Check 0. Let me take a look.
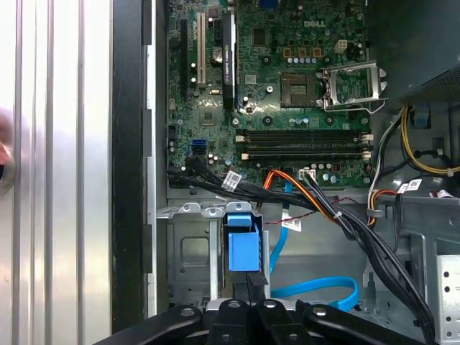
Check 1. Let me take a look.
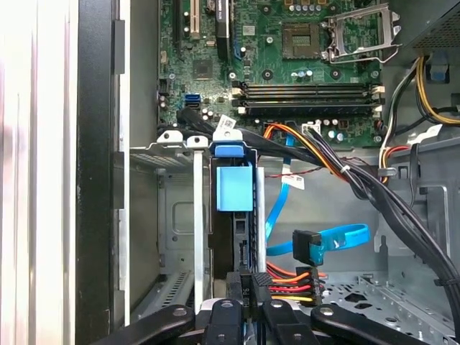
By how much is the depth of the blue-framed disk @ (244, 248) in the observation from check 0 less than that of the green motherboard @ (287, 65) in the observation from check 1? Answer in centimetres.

11.7 centimeters

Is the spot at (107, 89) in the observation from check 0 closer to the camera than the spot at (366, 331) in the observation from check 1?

No

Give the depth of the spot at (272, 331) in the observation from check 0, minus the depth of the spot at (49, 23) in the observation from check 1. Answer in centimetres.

-24.5 centimeters

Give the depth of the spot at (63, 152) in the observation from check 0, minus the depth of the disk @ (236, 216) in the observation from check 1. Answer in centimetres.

18.7 centimeters

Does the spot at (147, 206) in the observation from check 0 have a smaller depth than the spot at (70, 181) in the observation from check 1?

Yes

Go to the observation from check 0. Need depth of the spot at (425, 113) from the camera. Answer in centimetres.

Approx. 35.4 centimeters

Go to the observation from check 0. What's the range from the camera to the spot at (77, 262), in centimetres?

Approx. 35.1 centimeters

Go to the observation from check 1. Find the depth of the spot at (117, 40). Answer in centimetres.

Approx. 16.0 centimeters

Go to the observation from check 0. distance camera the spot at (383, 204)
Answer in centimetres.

Approx. 31.4 centimeters

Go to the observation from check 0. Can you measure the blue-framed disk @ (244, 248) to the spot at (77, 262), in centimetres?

Approx. 25.8 centimeters

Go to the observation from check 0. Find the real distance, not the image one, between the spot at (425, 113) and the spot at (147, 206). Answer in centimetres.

Approx. 35.8 centimeters

